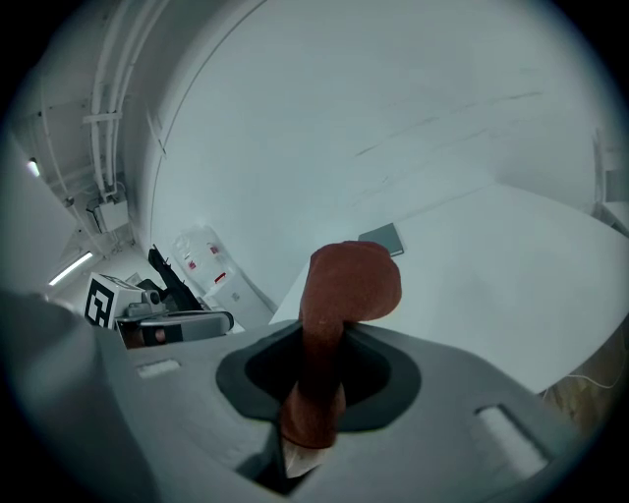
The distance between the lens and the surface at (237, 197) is 33 in.
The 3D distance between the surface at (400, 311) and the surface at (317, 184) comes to 23 in.
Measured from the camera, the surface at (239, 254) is 42 in away.
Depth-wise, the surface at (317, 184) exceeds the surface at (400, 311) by 15 in.
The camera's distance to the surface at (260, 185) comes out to 29 in.
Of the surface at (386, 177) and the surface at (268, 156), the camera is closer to the surface at (386, 177).
